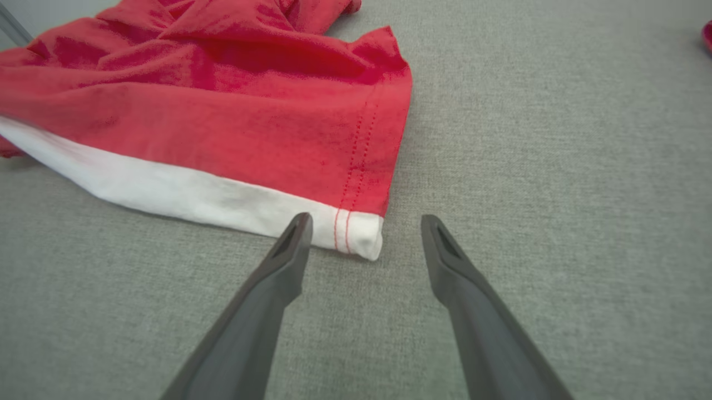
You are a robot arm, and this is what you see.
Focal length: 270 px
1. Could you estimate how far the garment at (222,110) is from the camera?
12.6 centimeters
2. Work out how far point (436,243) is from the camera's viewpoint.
8.8 centimeters
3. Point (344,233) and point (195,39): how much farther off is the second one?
4.4 centimeters
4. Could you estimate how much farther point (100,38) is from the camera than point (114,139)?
2.6 centimeters
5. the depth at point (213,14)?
14.5 centimeters
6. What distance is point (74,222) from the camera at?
14.5 centimeters
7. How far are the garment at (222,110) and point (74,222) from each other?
10.9 centimeters
